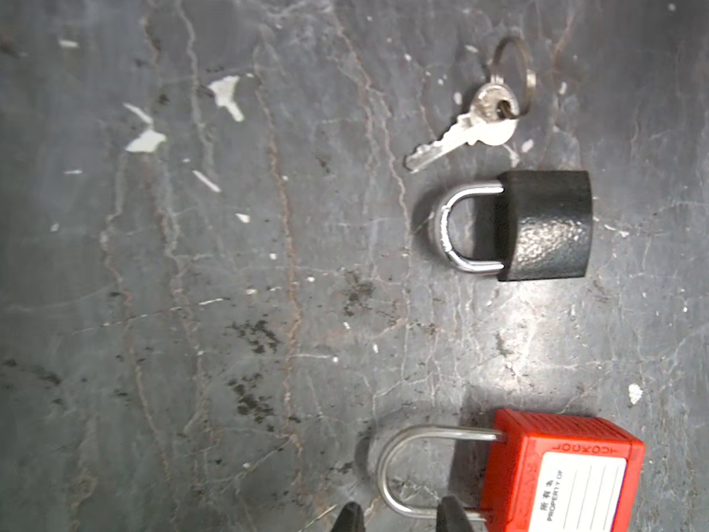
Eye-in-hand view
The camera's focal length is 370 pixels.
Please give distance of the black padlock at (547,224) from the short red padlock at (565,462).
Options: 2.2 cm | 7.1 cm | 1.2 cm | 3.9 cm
7.1 cm
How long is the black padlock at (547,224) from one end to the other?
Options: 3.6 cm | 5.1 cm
5.1 cm
